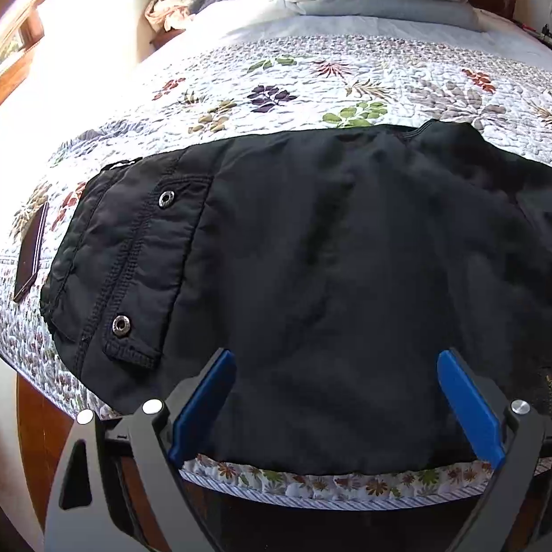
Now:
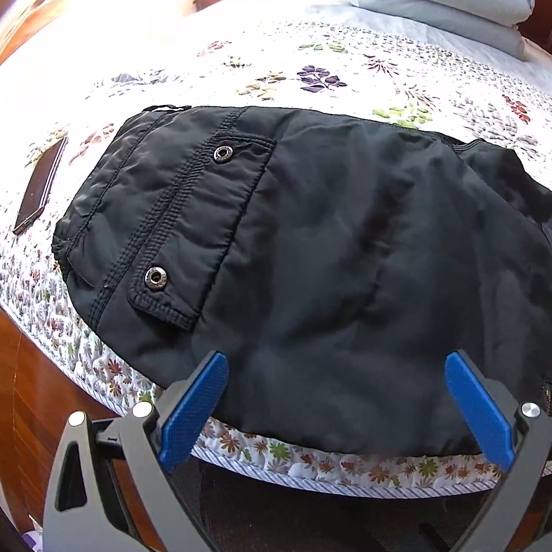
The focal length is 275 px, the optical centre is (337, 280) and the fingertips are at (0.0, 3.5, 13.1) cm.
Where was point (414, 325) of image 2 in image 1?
[373, 332]
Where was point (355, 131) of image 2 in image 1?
[289, 146]
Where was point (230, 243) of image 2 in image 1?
[181, 282]
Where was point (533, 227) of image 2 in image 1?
[500, 200]
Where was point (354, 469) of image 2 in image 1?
[349, 485]
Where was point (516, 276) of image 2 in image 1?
[486, 258]
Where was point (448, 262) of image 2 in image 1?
[402, 258]
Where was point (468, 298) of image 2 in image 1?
[434, 291]
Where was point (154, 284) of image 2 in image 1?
[120, 331]
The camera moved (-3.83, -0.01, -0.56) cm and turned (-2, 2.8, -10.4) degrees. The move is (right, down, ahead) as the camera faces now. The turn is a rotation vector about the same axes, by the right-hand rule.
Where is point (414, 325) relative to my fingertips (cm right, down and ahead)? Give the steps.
In image 1: (373, 332)
Lens distortion: small
With the camera's turn undone = (373, 332) rotated by (2, -2.8, 10.4) degrees = (350, 326)
Disparity in x = 350 - 414 = -64 px
Pixels from centre = 350 - 337 = 13 px
Depth = (focal length * move right - pixels from centre * move ahead) / disparity = (275 * (-3.83) - 13 * (-0.56)) / (-64) = (-1053.25 - (-7.28)) / (-64) = -1045.97 / (-64) = 16.3 cm
Right of the camera ≈ 4.7 cm
Down from the camera ≈ 2.8 cm
From the fingertips = (right, down, depth) - fingertips = (4.7, 2.8, 16.3) - (0.0, 3.5, 13.1) = (4.7, -0.7, 3.2) cm
Would closing now pinch that exact spot? no
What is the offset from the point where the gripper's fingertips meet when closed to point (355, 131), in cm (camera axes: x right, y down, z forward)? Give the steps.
In image 1: (289, 146)
Lens distortion: too large to triangulate
Estimated depth ≈ 18.2 cm
Right of the camera ≈ 1.4 cm
Down from the camera ≈ -11.0 cm
From the fingertips = (right, down, depth) - fingertips = (1.4, -11.0, 18.2) - (0.0, 3.5, 13.1) = (1.4, -14.5, 5.1) cm
Would closing now pinch that exact spot? no
